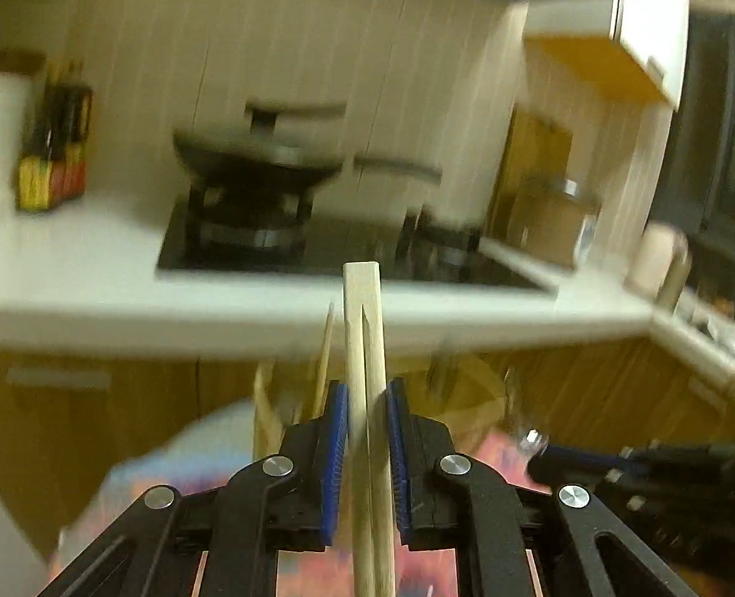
The spot at pixel (323,516) or the spot at pixel (545,51): which one is farther away from the camera? the spot at pixel (545,51)
How far off is the spot at pixel (491,57) from whoever took this picture? 961 millimetres
Give me the depth of the spot at pixel (406,247). 754 millimetres
